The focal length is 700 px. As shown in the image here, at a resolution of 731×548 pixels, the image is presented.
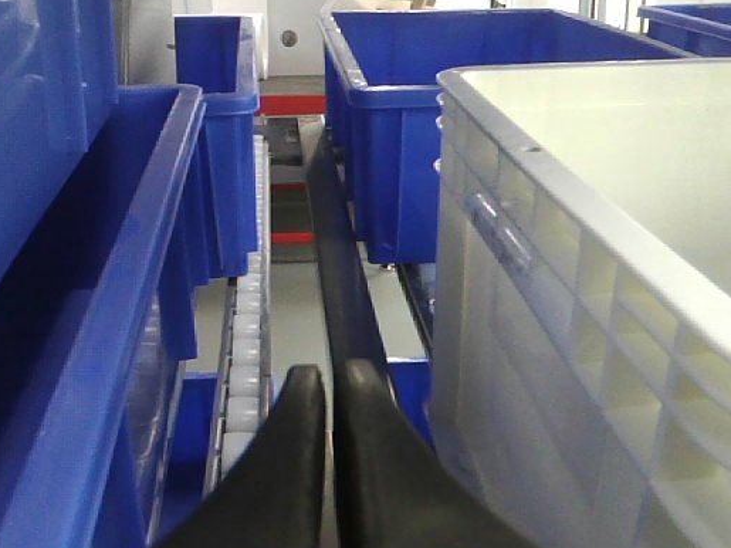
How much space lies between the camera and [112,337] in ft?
0.716

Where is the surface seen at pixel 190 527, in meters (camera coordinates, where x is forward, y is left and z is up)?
(0.074, 0.018, -0.026)

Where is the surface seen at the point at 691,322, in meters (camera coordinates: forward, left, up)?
(0.154, -0.068, -0.010)

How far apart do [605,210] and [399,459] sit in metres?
0.143

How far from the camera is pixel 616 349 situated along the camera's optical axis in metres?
0.204

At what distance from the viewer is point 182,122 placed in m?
0.422

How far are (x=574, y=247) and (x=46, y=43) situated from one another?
26.4 cm

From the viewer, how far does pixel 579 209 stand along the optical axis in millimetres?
211

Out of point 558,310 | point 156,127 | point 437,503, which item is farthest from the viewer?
point 156,127

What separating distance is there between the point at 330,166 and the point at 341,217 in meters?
0.160

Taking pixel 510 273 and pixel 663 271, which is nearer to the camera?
pixel 663 271

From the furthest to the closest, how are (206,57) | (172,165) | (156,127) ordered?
(206,57), (156,127), (172,165)

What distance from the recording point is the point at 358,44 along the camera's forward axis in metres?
0.989

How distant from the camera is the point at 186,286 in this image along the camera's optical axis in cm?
45.9

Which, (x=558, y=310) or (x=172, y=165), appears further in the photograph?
(x=172, y=165)

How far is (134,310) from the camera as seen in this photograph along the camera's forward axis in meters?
0.234

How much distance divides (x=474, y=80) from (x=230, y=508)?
1.077 feet

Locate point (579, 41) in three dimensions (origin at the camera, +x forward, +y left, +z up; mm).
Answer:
(896, -269, 293)

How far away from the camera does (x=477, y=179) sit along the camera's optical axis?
1.027ft

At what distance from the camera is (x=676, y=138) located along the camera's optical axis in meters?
0.420

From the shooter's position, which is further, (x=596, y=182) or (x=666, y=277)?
(x=596, y=182)

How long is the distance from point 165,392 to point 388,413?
37.4 centimetres

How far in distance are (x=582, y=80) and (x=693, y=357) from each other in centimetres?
26.8
